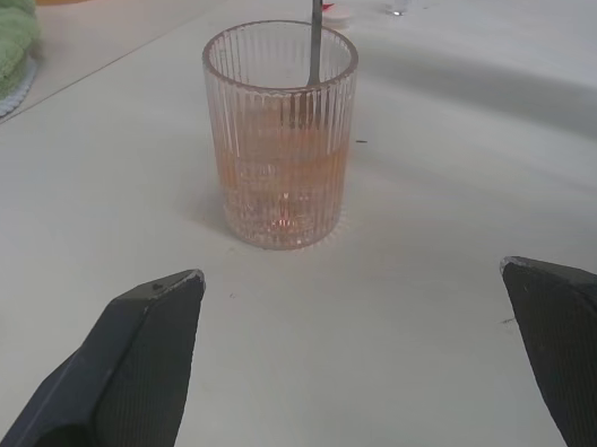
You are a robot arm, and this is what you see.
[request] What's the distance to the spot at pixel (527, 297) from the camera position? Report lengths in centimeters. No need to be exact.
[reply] 9 cm from the camera.
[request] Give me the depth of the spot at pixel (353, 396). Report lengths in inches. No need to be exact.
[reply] It's about 7 in away.
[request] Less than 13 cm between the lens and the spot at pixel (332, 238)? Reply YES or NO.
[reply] NO
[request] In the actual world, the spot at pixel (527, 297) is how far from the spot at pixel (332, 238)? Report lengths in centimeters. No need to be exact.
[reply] Roughly 16 cm.
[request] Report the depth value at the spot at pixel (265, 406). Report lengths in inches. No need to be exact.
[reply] Roughly 7 in from the viewpoint.
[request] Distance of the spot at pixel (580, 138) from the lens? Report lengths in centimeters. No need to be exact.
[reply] The spot at pixel (580, 138) sits about 31 cm away.
